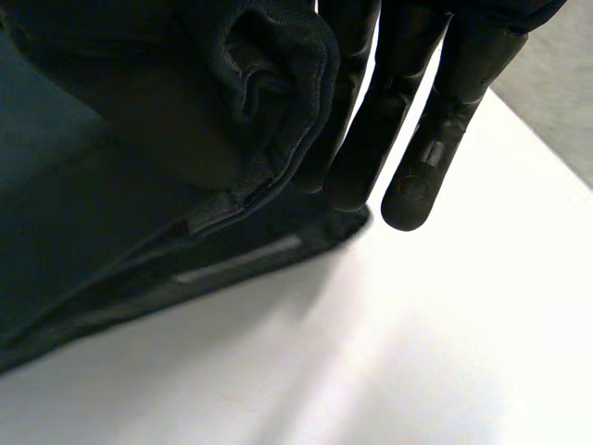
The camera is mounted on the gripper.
Q1. what is distance of the spot at pixel column 591, row 121 to the camera
[mm]
A1. 514 millimetres

Q2. what is distance of the spot at pixel column 522, row 177 to the camera
[mm]
A2. 472 millimetres

Q3. what is distance of the spot at pixel column 557, row 67 to the camera
[mm]
A3. 507 millimetres

Q4. what is distance of the spot at pixel column 564, row 262 to the camera
[mm]
A4. 437 millimetres

Q5. what is distance of the spot at pixel column 572, row 298 to the camera
[mm]
A5. 415 millimetres

Q6. what is distance of the spot at pixel column 552, row 170 to the camera
[mm]
A6. 513 millimetres

Q7. Is the gap between the camera and the spot at pixel column 476, row 184 smaller than 860 millimetres?
A7. yes

Q8. Distance from the spot at pixel column 557, row 67 to the spot at pixel column 522, row 177 in mm?
A8. 178 millimetres

